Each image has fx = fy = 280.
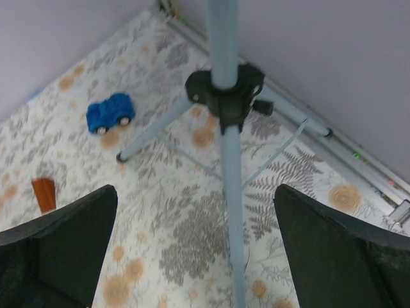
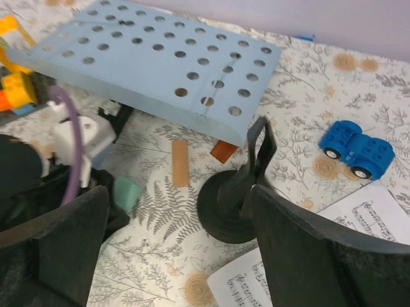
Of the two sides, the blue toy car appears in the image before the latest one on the left.
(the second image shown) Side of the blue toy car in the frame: right.
